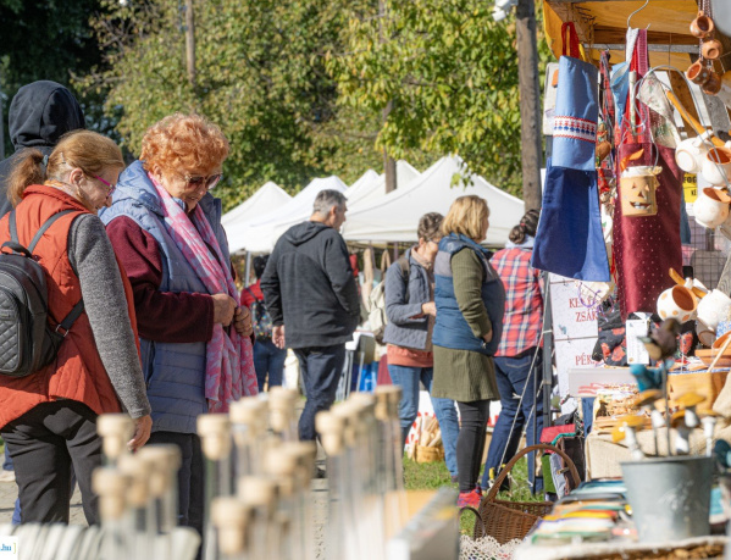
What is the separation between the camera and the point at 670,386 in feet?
20.4

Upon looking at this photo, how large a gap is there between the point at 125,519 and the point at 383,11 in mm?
28576

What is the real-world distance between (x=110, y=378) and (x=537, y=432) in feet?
23.7

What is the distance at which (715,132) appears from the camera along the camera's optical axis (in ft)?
23.2

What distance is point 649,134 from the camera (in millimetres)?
7640

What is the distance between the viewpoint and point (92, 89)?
4922 centimetres

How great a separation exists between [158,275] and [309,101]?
40.6m

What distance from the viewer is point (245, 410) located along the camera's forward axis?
3.03 m

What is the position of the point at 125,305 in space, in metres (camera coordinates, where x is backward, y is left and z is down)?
(-5.91, 0.69, 0.07)

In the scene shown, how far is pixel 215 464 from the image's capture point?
311cm

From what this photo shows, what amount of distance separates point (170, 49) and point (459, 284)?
3668cm

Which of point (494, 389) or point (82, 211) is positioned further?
point (494, 389)

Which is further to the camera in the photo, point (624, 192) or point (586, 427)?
point (586, 427)

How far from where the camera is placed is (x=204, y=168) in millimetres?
6762

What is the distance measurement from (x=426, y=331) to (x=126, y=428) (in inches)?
411

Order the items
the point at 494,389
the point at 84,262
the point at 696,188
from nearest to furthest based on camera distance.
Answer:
the point at 84,262 < the point at 696,188 < the point at 494,389

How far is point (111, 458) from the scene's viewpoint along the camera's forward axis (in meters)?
2.87

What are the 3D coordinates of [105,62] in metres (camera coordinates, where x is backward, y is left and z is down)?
(-55.13, 6.96, -5.81)

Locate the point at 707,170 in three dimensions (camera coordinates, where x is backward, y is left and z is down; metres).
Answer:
(-6.46, -1.07, -0.34)

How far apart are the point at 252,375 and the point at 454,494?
3210 millimetres

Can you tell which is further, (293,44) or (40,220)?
(293,44)

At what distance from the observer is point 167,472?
264 cm

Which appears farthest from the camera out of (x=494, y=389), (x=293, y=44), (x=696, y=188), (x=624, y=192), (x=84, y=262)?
(x=293, y=44)
